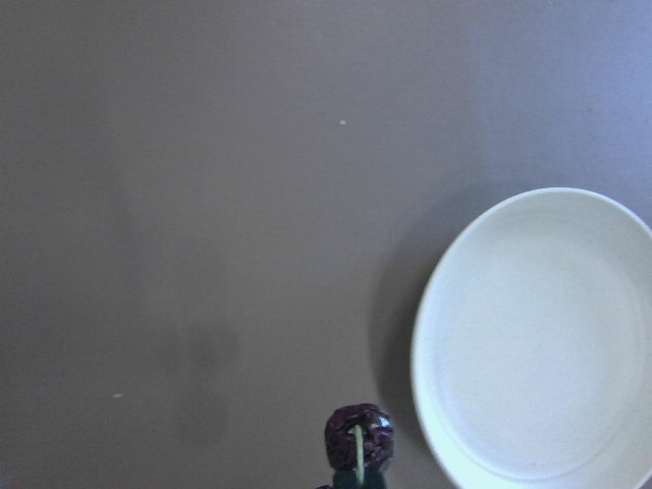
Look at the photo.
Between the spot at (334, 435) and the spot at (552, 456), what's closest to the camera?
spot at (334, 435)
Distance from camera to the spot at (607, 368): does it exceed 20 cm? (yes/no)
yes
What depth would a depth sensor at the camera report for the spot at (594, 249) in centimetres?
32.2
the camera and the spot at (309, 226) more than 60 cm apart? (yes/no)
no
Say how far the spot at (552, 456) is from the spot at (607, 368). I need it in centimetres.
7.1
Please compute the straight-line distance between the spot at (518, 459) and the spot at (398, 117). I need it in centimetres.
22.8
